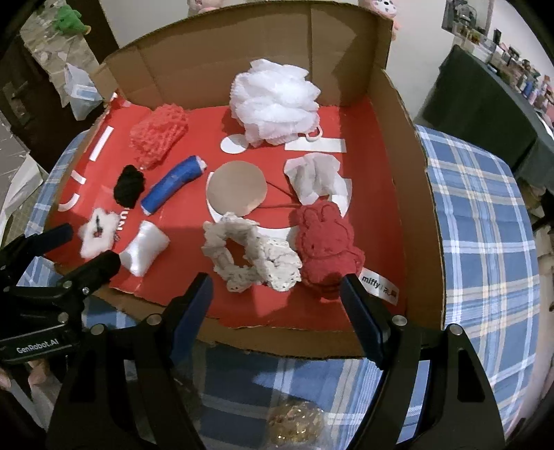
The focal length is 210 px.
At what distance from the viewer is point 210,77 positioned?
0.215m

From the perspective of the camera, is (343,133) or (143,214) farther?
(343,133)

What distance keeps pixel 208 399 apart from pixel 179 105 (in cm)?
35.2

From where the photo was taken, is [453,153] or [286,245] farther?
[453,153]

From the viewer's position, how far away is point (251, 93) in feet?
0.547

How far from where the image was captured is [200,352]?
13.8cm

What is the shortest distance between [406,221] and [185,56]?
286 millimetres

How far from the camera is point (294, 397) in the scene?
119mm

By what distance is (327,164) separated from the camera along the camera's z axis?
0.569 feet

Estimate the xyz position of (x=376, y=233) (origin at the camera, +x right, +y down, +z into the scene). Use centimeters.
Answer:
(8.0, 1.0, 15.5)

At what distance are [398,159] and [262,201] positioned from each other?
120mm

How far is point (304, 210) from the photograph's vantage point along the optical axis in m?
0.160

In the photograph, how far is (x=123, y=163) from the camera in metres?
0.228

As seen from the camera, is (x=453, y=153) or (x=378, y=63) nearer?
(x=378, y=63)

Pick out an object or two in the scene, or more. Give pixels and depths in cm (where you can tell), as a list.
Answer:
- beige scrunchie (252,252): 14.4 cm
- crumpled white tissue (313,176): 17.5 cm
- red bunny cloth (327,242): 13.5 cm
- blue plaid cloth (485,242)

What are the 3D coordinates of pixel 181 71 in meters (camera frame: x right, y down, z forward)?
(-0.119, -0.191, 0.204)

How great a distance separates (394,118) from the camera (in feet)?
0.463

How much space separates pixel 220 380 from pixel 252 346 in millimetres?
65
